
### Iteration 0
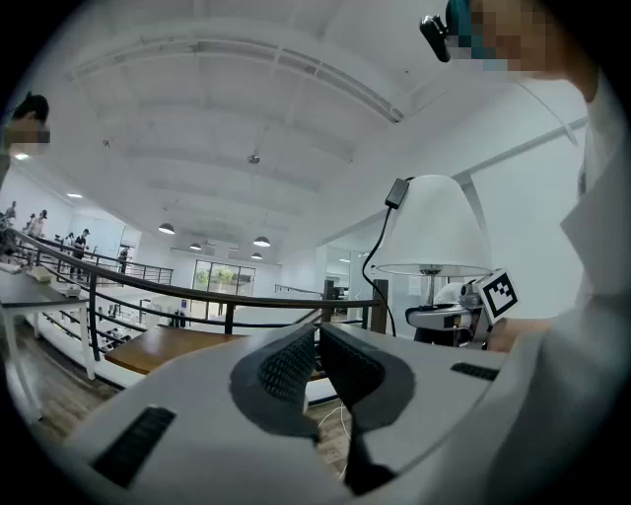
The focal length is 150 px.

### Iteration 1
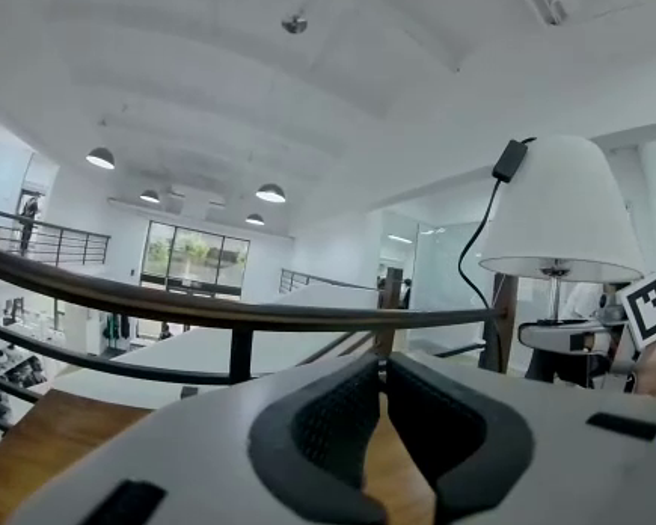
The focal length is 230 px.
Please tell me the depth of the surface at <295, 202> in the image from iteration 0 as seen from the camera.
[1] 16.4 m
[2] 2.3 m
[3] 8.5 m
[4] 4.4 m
4
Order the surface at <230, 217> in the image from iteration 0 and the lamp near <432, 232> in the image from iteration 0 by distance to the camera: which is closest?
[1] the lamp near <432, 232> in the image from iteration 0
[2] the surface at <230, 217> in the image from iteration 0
1
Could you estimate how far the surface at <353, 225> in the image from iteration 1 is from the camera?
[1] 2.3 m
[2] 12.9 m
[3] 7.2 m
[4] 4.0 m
4
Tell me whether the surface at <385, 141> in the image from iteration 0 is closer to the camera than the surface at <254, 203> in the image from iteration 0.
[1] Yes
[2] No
1
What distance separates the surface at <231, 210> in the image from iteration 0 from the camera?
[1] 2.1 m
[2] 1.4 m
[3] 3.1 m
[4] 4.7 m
4
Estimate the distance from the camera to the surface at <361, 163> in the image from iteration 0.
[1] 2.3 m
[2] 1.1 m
1
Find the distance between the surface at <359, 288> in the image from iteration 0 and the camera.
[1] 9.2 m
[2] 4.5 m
2
